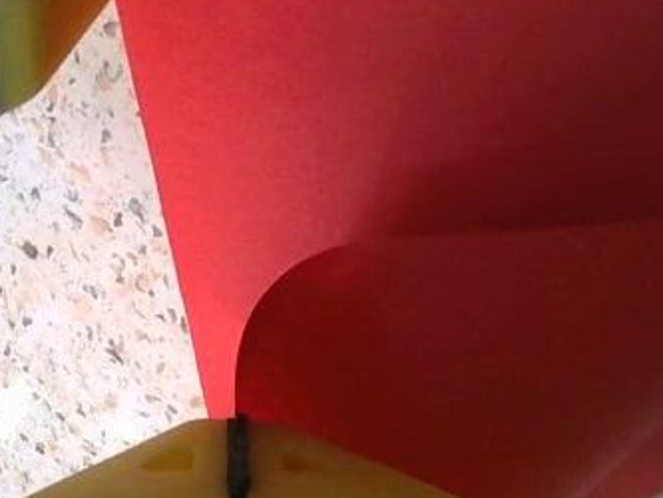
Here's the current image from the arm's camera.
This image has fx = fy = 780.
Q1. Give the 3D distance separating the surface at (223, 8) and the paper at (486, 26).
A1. 3.3 cm

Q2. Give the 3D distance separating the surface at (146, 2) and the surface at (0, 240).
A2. 6.2 cm

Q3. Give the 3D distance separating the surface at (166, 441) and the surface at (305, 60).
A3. 4.6 cm

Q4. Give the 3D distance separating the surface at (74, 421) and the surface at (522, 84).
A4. 10.8 cm

